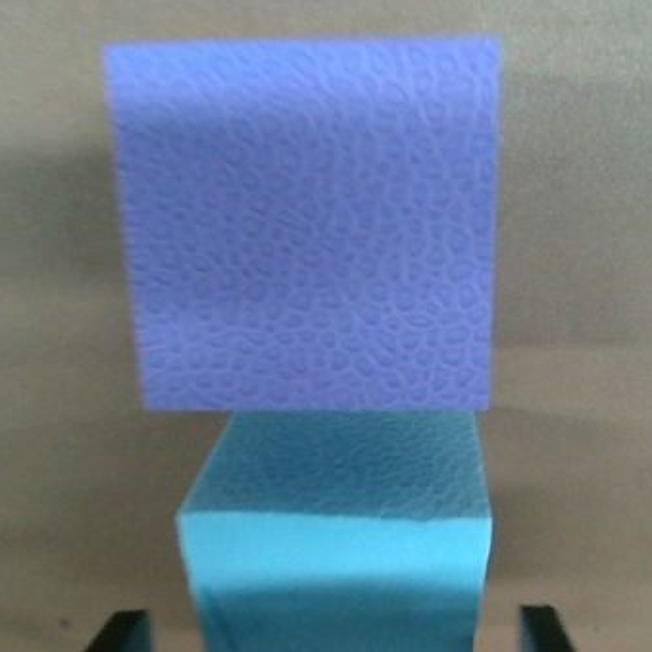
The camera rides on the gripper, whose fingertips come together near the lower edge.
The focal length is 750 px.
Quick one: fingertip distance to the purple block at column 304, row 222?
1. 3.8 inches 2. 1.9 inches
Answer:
1.
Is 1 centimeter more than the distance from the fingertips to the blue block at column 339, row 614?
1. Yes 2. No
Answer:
2.
